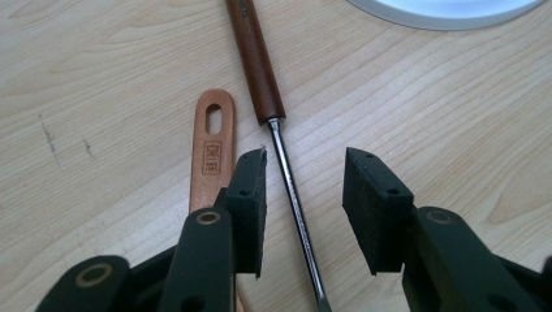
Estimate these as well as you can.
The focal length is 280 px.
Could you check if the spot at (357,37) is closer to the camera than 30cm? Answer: Yes
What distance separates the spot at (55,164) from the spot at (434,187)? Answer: The direct distance between the spot at (55,164) and the spot at (434,187) works out to 23.7cm.
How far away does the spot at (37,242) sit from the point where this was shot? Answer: The spot at (37,242) appears at a camera distance of 17.2cm.
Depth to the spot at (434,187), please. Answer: The depth of the spot at (434,187) is 16.8cm.
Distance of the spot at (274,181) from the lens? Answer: The spot at (274,181) sits 17.2cm from the camera.
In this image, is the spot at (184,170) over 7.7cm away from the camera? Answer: Yes
